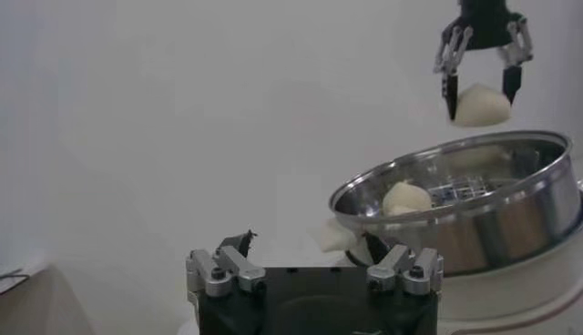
<question>Looking at this photo, what's the depth of the spot at 457,41? Tell me briefly.</question>
<answer>About 34.7 centimeters from the camera.</answer>
<question>Depth estimate for the spot at 382,211, please. Tell me briefly.</question>
<answer>Estimated at 49.6 centimeters.</answer>
<question>Depth check: is the spot at 541,24 in front of the spot at 27,54 from the camera's point of view? True or false?</question>
<answer>false</answer>
<question>How far off is the spot at 159,272 from whoever took this picture? Tell me briefly.</question>
<answer>Its depth is about 70.2 centimeters.</answer>
<question>What's the length of the vector from the spot at 329,242 to the spot at 27,54? Tell me briefly.</question>
<answer>Roughly 71.6 centimeters.</answer>
<question>Does the gap between the lens and the spot at 324,241 exceed 19 centimeters? True or false?</question>
<answer>true</answer>
<question>Find the distance between the spot at 329,242 and the camera. Tell me briefly.</question>
<answer>It's roughly 38.4 centimeters from the lens.</answer>
